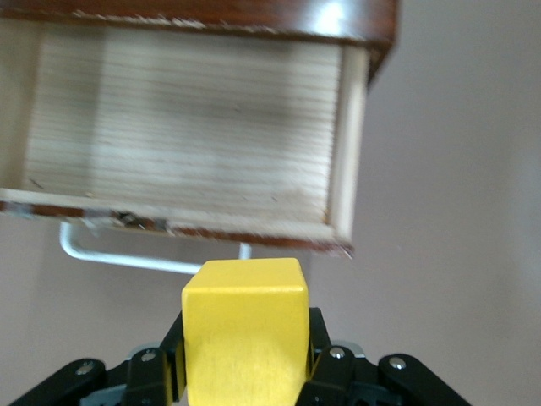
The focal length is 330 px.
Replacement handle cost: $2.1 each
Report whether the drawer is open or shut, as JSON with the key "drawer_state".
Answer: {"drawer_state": "open"}
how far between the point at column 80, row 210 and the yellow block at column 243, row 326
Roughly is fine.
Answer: 19 cm
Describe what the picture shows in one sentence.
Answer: A yellow block sits between the black gripper fingers in front of an open, pale-lined wooden drawer with a white handle.
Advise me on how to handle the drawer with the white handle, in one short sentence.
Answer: Pull or push it gently by the handle, keeping the motion straight.
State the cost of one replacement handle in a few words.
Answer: $2.1 each
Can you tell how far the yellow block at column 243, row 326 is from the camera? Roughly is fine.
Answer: 13 cm
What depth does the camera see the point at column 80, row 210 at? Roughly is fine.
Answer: 25 cm
